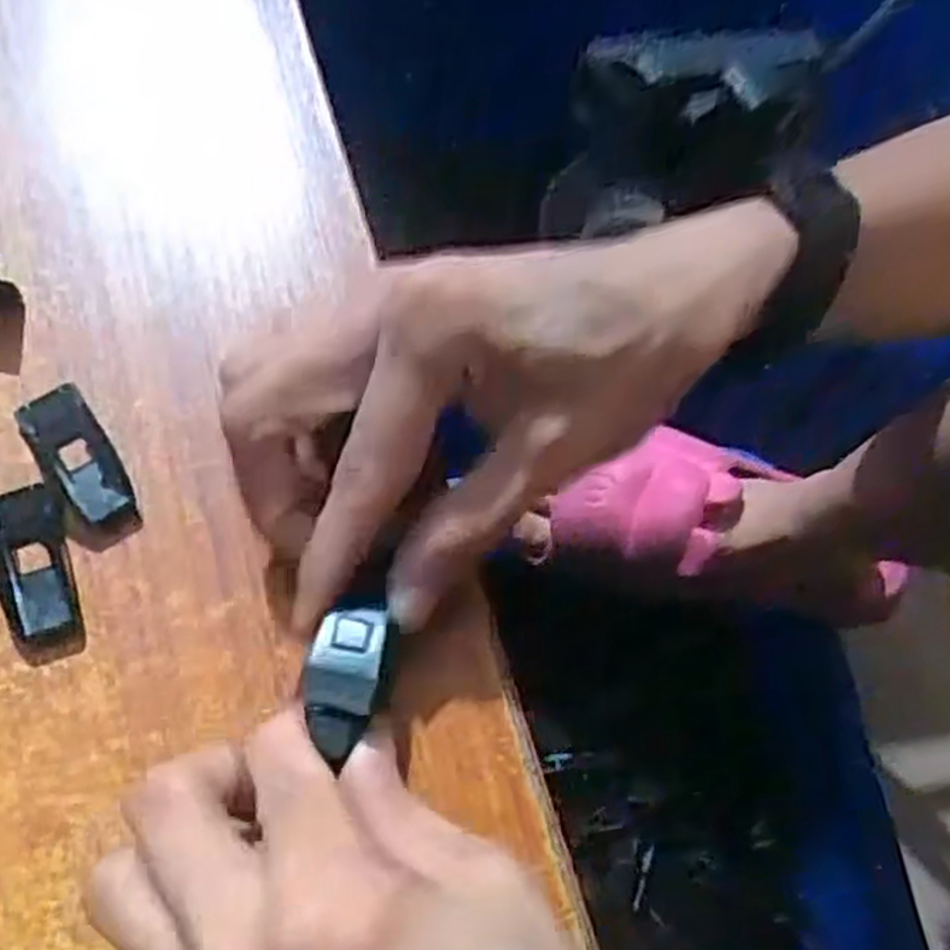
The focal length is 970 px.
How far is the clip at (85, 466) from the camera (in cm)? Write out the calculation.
Opposite edges: (43, 393), (117, 531)
Physical span ≈ 4.2 cm
Span in pixels = √((117 − 43)² + (531 − 393)²) = 157 px
Distance from the camera = focal length × physical span ÷ span in pixels = 970 × 4.2 ÷ 157 = 25.9 cm
